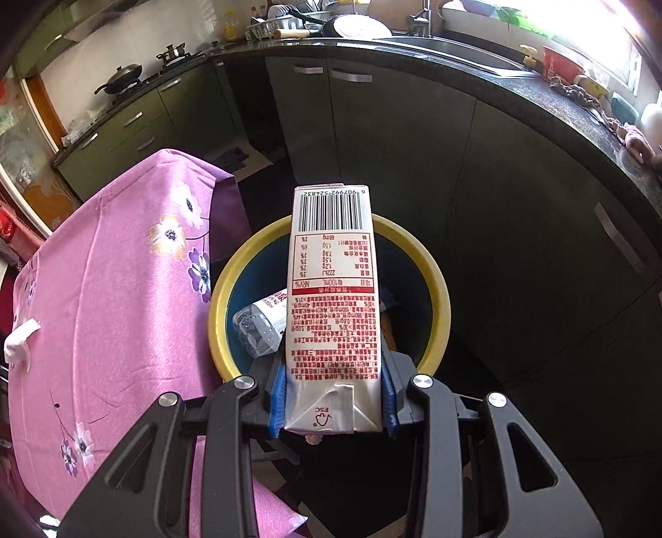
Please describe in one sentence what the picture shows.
A gripper holds a red and white carton above a yellow-rimmed bin in a kitchen, beside a pink cloth with a floral pattern.

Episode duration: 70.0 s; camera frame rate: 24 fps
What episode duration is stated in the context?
70.0 s

Which is further off, the round yellow-rimmed bin seen at (441, 306) or the rectangular paper carton seen at (332, 306)? Return JSON.
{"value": "round yellow-rimmed bin"}

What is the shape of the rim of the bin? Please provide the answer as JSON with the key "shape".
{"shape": "round"}

whats closer to the camera the spot at pixel (202, 133) or the spot at pixel (262, 398)
Return JSON.
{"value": "spot at pixel (262, 398)"}

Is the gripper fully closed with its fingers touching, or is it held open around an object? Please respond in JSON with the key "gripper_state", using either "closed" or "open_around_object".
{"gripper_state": "open_around_object"}

distance from the round yellow-rimmed bin seen at (441, 306) to the rectangular paper carton seen at (332, 306)? Answer in cm. No need to be exact. Return JSON.
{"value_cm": 16}

